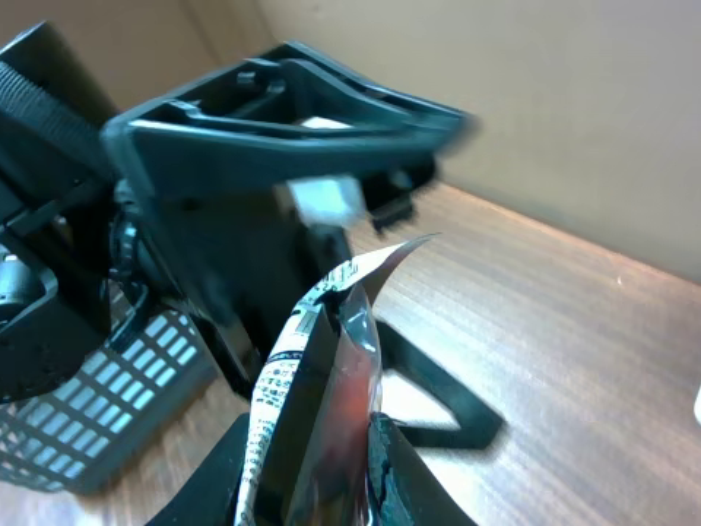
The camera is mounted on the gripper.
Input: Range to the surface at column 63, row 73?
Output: Approximately 0.175 m.
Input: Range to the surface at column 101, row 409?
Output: Approximately 0.514 m.
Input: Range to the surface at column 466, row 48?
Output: Approximately 0.525 m.
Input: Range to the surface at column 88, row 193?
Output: Approximately 0.187 m.
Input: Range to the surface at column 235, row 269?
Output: Approximately 0.157 m.
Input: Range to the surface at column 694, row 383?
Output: Approximately 0.414 m.
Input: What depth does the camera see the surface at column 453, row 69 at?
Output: Approximately 0.562 m.
